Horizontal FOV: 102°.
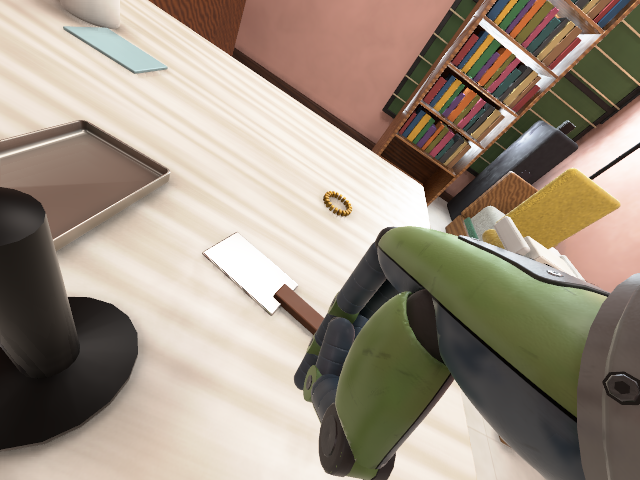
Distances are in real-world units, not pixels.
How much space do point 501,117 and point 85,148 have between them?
298.4 centimetres

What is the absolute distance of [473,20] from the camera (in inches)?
81.99

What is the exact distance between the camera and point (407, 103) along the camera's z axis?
2.76 meters

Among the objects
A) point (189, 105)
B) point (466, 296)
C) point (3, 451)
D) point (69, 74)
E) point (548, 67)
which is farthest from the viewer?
point (548, 67)

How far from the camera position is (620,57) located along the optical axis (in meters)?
2.36

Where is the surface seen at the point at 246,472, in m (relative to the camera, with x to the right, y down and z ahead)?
(-0.057, 0.181, 0.202)

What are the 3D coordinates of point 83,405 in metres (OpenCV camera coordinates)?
(-0.160, 0.112, 0.176)

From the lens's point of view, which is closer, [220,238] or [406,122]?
[220,238]

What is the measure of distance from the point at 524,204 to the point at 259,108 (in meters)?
1.63

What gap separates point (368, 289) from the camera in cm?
14.2

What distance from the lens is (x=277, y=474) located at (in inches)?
8.30

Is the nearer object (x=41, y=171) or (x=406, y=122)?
(x=41, y=171)

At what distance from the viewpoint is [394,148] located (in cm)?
320.0

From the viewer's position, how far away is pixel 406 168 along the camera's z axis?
3.31 meters

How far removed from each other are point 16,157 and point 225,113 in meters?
0.34

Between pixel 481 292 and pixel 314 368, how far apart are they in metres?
0.10

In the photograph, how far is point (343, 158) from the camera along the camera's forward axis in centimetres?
69.1

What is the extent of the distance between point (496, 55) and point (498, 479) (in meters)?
2.83

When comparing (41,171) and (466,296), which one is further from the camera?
(41,171)

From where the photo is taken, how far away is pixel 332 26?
2731 mm

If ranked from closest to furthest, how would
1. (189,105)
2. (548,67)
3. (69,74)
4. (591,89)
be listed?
(69,74) → (189,105) → (548,67) → (591,89)

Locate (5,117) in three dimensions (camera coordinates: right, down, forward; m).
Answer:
(-0.354, -0.138, 0.294)

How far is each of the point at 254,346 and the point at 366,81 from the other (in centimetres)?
335.1
